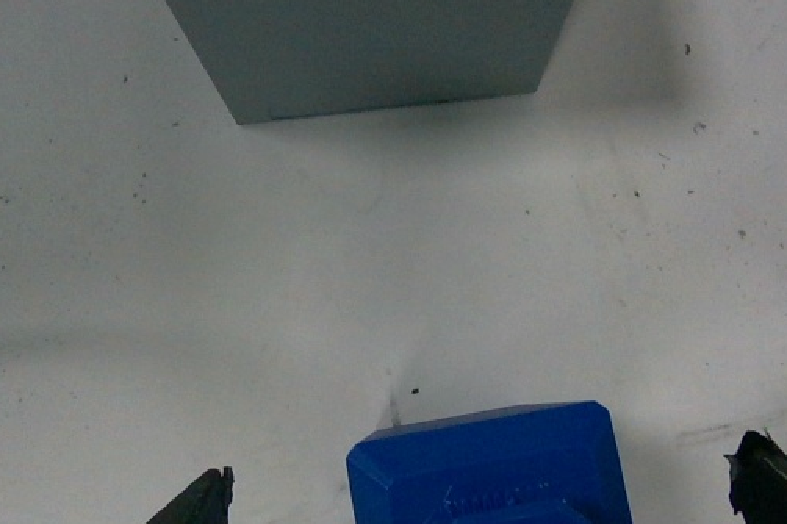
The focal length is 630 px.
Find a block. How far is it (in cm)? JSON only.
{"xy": [294, 32], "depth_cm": 14.4}
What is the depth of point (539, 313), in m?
0.18
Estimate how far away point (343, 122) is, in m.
0.18
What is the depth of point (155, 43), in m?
0.19
